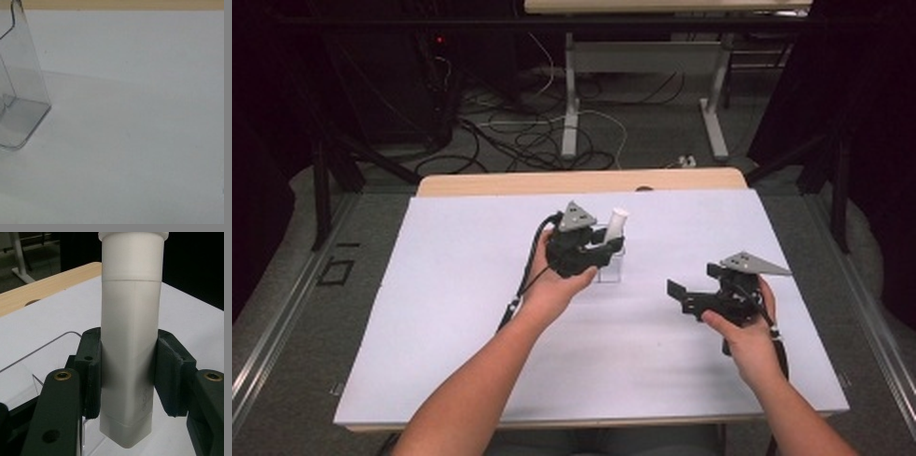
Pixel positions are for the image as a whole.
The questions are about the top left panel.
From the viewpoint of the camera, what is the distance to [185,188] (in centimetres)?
19.0

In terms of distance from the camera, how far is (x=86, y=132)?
0.768ft

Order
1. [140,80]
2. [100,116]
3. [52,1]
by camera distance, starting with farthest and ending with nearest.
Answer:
[52,1]
[140,80]
[100,116]

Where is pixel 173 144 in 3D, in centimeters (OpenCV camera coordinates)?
(4.1, 2.3, 21.7)

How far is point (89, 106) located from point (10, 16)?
0.320 feet

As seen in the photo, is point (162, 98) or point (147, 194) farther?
point (162, 98)

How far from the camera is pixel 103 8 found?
452mm

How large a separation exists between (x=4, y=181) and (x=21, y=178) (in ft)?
0.04

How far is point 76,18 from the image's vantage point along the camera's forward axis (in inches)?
15.59

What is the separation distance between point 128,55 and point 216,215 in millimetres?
183

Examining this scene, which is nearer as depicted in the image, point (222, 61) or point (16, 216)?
point (16, 216)

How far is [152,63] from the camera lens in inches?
11.58

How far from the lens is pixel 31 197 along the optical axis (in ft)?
0.63

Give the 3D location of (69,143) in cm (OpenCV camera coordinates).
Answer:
(-3.3, 2.4, 22.7)

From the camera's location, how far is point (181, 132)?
0.738 feet

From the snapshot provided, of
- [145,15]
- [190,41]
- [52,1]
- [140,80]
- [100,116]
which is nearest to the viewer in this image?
[100,116]

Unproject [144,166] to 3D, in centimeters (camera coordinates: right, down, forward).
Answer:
(2.1, 3.7, 20.5)

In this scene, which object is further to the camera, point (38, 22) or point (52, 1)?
point (52, 1)

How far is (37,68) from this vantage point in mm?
230

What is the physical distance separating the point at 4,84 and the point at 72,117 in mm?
68

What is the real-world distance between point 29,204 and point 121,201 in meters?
0.06

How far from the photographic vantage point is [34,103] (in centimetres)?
24.3

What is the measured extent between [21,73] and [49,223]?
0.356 feet
